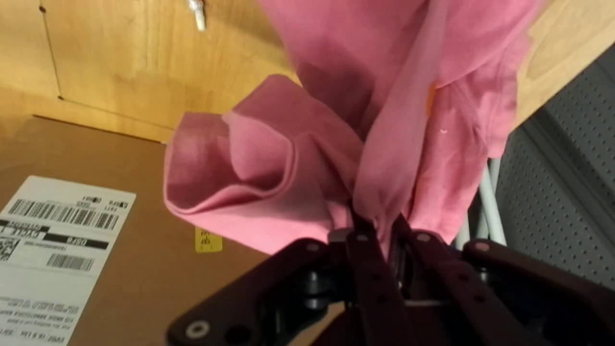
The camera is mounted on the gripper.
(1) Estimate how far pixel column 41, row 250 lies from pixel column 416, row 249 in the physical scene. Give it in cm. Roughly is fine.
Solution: 33 centimeters
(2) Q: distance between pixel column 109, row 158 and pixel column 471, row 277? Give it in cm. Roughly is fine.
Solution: 39 centimeters
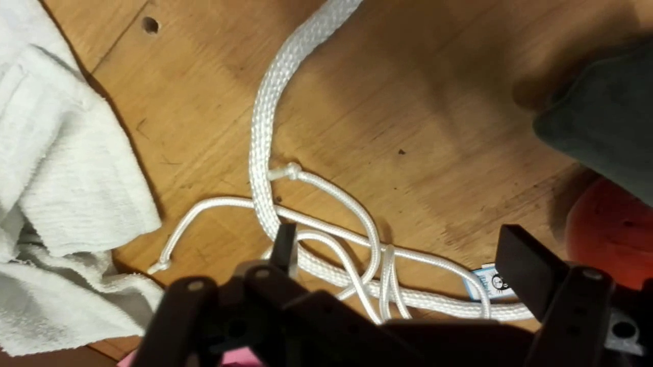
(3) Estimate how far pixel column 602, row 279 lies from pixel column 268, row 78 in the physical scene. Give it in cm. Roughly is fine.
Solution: 18 centimeters
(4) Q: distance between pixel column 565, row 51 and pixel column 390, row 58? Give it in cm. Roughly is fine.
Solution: 9 centimeters
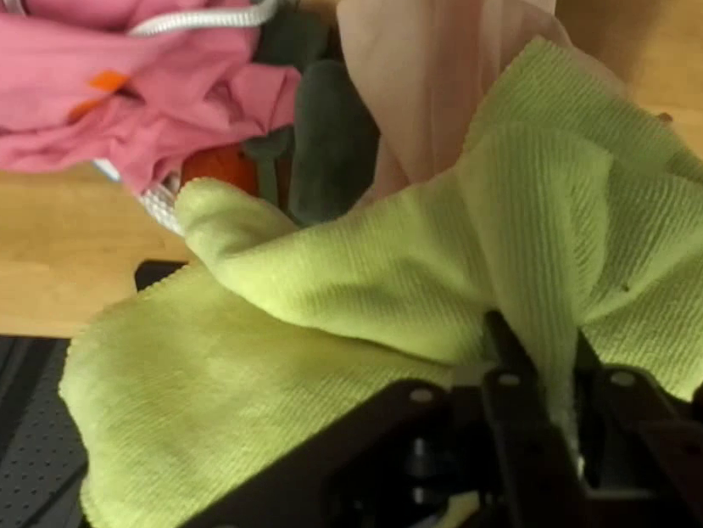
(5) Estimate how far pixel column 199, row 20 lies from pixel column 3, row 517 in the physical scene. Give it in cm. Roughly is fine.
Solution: 100 centimeters
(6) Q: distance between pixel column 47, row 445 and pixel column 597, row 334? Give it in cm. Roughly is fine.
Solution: 120 centimeters
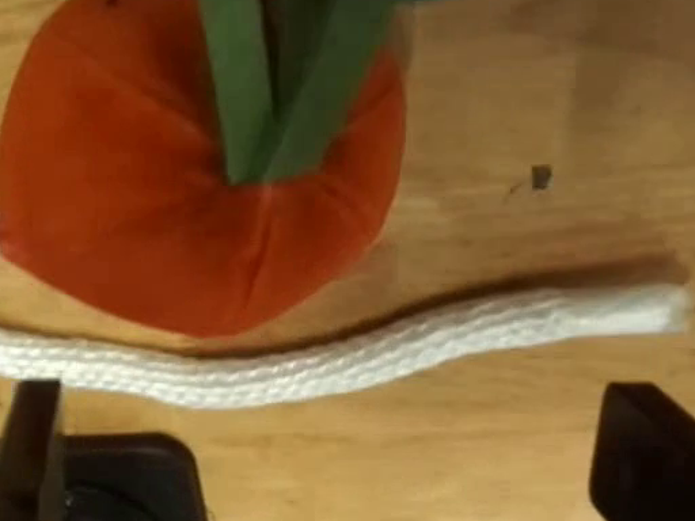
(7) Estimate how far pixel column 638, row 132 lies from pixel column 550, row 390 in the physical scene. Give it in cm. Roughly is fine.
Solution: 7 centimeters
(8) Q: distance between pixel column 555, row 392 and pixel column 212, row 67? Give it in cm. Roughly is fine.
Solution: 15 centimeters
